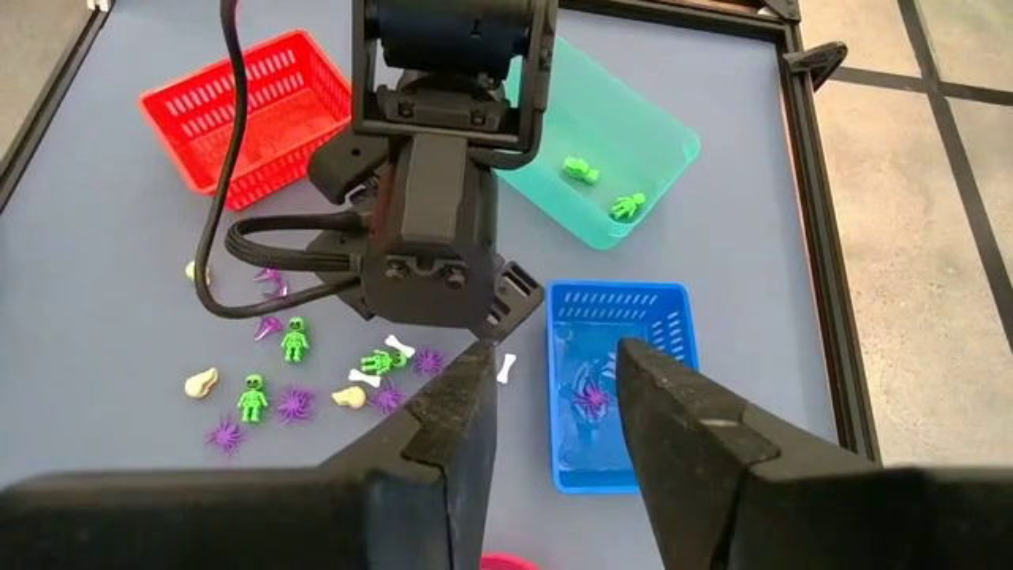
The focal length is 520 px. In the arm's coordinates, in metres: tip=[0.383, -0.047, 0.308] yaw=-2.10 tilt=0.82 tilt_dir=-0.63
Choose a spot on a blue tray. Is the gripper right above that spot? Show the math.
Blue tray: at (603, 311)
Spot straight below the gripper: (475, 489)
Offset right in the image ≈ 0.102 m
Offset up in the image ≈ 0.137 m
Image right, in the arm's axes = (cos(yaw), sin(yaw)) = (cos(-2.10), sin(-2.10)) = (-0.505, -0.863)
Image up, in the arm's axes = (-sin(yaw), cos(yaw)) = (0.863, -0.505)
Move = offset right × image right + offset up × image up = 0.102 × (-0.505, -0.863) + 0.137 × (0.863, -0.505) = (0.067, -0.157) m
New position = tip + move = (0.383, -0.047) + (0.067, -0.157) = (0.450, -0.204) m
Distance to move = √(0.067² + (-0.157)²) = 0.171 m
Lined up (within 0.02 m)? 0.171 ≥ 0.02, so no
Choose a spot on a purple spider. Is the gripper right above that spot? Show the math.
Purple spider: at (227, 436)
Spot straight below the gripper: (475, 489)
Offset right in the image ≈ -0.184 m
Offset up in the image ≈ 0.033 m
Image right, in the arm's axes = (cos(yaw), sin(yaw)) = (cos(-2.10), sin(-2.10)) = (-0.505, -0.863)
Image up, in the arm's axes = (-sin(yaw), cos(yaw)) = (0.863, -0.505)
Move = offset right × image right + offset up × image up = -0.184 × (-0.505, -0.863) + 0.033 × (0.863, -0.505) = (0.121, 0.142) m
New position = tip + move = (0.383, -0.047) + (0.121, 0.142) = (0.504, 0.095) m
Distance to move = √(0.121² + 0.142²) = 0.187 m
Lined up (within 0.02 m)? 0.187 ≥ 0.02, so no
